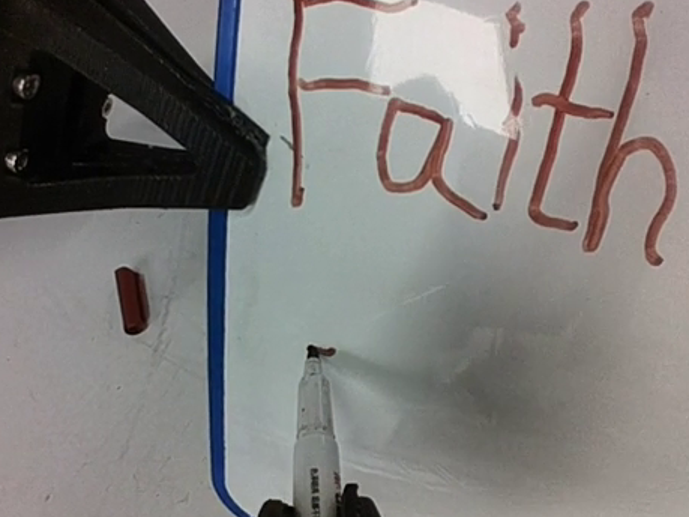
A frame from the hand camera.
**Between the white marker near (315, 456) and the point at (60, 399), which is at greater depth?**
The point at (60, 399)

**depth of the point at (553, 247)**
About 10.5 cm

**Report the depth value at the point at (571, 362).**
About 11.3 cm

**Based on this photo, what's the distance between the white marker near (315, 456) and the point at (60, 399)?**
About 21.8 cm

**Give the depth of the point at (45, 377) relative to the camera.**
About 26.0 cm

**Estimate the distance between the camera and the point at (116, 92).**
About 10.8 cm

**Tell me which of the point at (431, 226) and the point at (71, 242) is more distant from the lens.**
The point at (71, 242)

